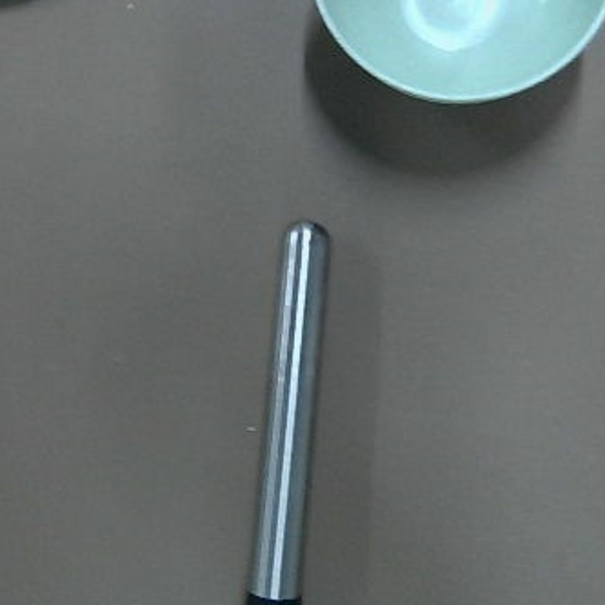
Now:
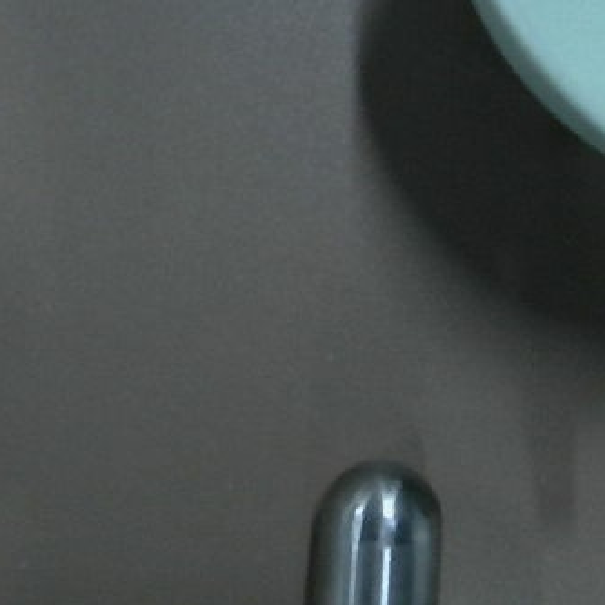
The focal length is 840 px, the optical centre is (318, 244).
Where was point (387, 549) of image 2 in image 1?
[306, 247]
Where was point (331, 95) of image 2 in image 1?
[294, 69]
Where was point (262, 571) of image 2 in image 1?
[259, 272]
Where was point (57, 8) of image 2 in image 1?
[179, 34]
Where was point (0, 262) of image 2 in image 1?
[153, 140]
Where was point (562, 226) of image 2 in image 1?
[394, 124]
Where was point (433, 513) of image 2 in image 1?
[326, 237]
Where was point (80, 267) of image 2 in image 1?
[186, 142]
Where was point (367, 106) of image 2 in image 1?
[309, 73]
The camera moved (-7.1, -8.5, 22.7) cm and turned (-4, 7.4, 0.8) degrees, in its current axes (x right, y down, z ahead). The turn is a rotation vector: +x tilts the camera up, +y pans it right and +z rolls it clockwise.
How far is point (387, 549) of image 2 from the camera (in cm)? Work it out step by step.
In image 1: (306, 247)
Lens distortion: small
Without the rotation = (306, 247) rotated by (4, -7.4, -0.8) degrees = (196, 189)
Parallax in y = 189 - 549 = -360 px
Pixels from centre = 189 - 244 = -55 px
Depth = (focal length * move down - pixels from centre * move ahead) / parallax = (840 * (-8.5) - (-55) * 22.7) / (-360) = (-7140 - (-1248.5)) / (-360) = -5891.5 / (-360) = 16.4 cm
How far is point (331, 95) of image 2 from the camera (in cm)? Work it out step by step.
In image 1: (294, 69)
Lens distortion: small
Without the rotation = (294, 69) rotated by (4, -7.4, -0.8) degrees = (180, 5)
Parallax in x = 180 - 331 = -151 px
Pixels from centre = 180 - 318 = -138 px
Depth = (focal length * move right - pixels from centre * move ahead) / parallax = (840 * (-7.1) - (-138) * 22.7) / (-151) = (-5964 - (-3132.6)) / (-151) = -2831.4 / (-151) = 18.8 cm
